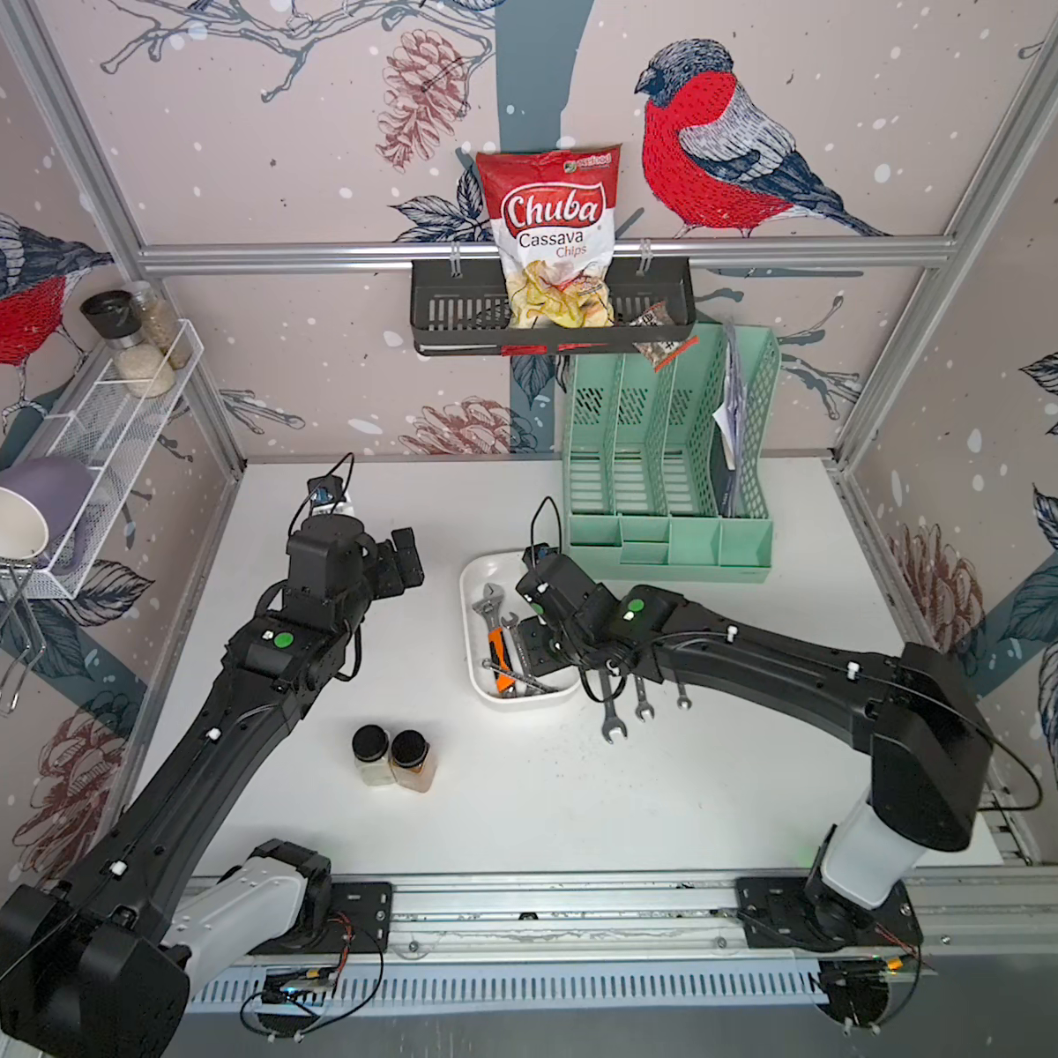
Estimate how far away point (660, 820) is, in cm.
82.1
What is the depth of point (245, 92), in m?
0.81
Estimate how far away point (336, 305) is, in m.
1.03
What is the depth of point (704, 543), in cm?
105.8
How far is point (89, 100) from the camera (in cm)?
79.8
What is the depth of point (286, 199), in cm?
91.8
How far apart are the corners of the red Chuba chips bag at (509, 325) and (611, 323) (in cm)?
14.4
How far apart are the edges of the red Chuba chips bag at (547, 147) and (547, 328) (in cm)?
22.0
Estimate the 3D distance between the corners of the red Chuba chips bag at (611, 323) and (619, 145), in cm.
21.7
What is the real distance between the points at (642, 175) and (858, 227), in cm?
34.4
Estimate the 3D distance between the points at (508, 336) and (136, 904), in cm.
75.8
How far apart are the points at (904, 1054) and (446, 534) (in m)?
0.85
